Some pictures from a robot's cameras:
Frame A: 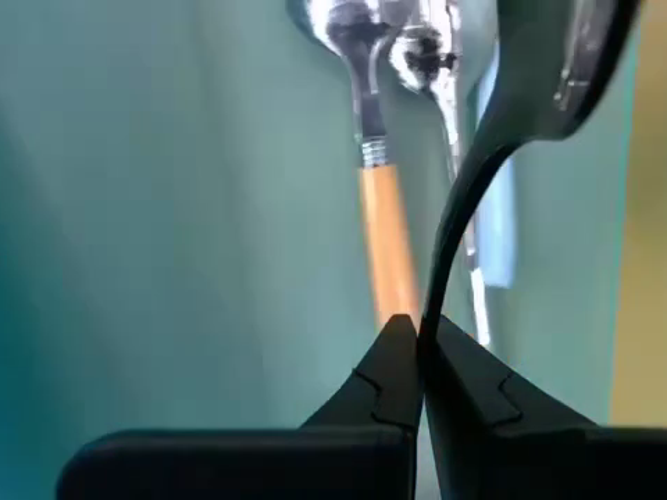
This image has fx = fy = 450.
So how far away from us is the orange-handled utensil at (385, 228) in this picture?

0.159 m

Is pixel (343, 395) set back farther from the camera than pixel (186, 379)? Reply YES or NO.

NO

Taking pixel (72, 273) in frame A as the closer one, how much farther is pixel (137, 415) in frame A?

0.027 m

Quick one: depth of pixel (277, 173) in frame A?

0.170 m

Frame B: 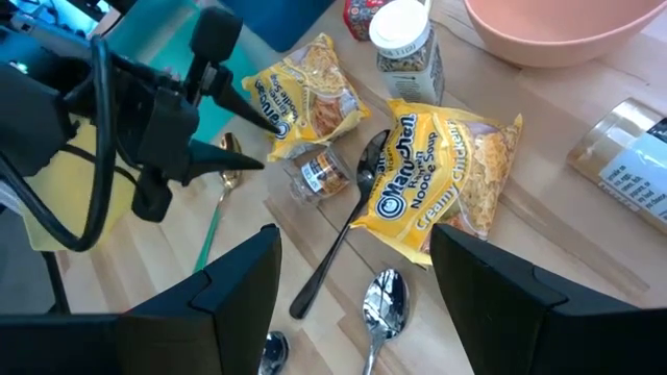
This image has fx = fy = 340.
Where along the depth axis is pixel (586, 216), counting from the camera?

0.261 m

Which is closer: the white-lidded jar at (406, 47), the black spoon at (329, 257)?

The white-lidded jar

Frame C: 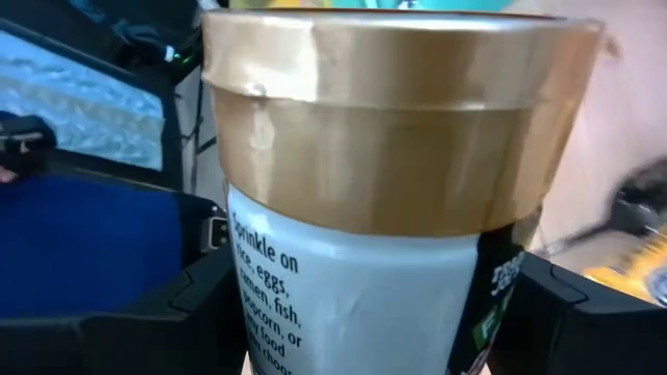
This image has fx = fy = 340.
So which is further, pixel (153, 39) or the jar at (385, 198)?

Pixel (153, 39)

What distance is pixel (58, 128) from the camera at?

1.928 m

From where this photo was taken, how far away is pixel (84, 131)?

2.033 m

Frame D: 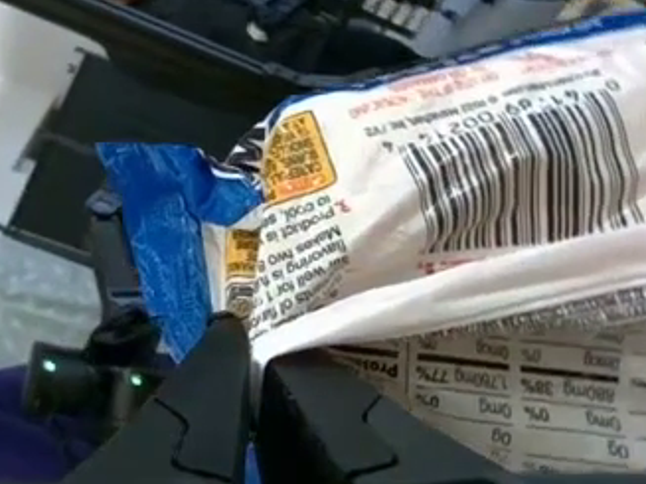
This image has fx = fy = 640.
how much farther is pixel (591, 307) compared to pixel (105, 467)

0.034 m

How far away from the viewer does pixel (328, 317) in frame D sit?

0.087 m

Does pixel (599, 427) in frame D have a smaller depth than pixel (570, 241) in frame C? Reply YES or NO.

YES

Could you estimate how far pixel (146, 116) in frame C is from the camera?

2.427 m

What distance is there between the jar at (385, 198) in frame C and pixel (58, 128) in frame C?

2.476 m

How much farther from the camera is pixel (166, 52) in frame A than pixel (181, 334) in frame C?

0.099 m

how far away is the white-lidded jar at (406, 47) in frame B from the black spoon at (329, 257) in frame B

0.201 m

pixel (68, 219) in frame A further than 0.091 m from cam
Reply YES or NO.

YES

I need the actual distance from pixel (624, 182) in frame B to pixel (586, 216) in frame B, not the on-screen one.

0.047 m

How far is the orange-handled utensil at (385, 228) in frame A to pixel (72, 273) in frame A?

0.118 m

